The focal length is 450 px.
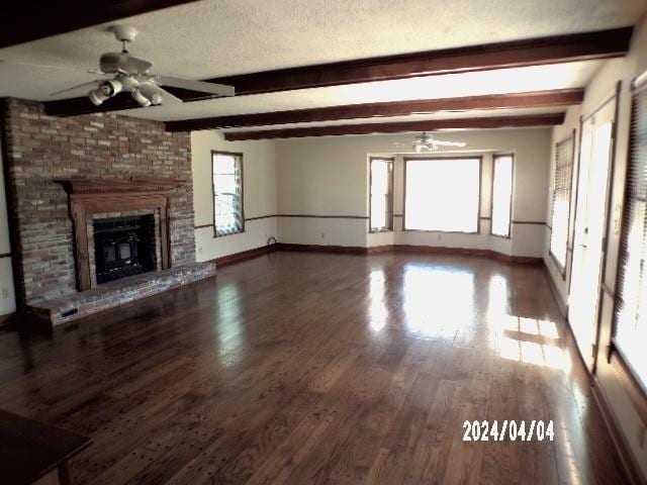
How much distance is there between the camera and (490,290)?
642 cm

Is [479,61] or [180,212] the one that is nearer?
[479,61]

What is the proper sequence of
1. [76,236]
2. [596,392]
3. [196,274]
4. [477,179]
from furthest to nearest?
[477,179]
[196,274]
[76,236]
[596,392]

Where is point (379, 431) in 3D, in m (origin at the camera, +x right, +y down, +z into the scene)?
(0.35, 1.19, 2.83)

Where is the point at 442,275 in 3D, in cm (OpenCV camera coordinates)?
(198, 55, 748)

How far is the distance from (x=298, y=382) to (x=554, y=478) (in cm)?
183

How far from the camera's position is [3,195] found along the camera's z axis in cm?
499

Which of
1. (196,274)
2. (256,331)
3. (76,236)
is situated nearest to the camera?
(256,331)

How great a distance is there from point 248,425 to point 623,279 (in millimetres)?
2538

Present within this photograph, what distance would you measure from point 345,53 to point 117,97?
2708 mm

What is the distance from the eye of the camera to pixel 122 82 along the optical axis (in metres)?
2.87

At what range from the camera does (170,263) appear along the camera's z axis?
7.11 metres

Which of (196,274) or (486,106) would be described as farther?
(196,274)

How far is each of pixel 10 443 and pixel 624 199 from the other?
11.0 feet

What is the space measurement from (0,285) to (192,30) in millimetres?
3926

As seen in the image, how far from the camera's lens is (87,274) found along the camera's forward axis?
577 centimetres

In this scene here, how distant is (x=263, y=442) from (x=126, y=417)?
1002 millimetres

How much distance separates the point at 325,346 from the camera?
429cm

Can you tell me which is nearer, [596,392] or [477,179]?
[596,392]

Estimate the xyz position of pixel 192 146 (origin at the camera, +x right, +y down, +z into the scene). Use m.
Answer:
(-2.24, -1.65, 7.71)

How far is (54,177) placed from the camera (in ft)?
17.6

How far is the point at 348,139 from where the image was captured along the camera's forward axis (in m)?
9.43

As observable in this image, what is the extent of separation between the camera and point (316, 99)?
5141 mm
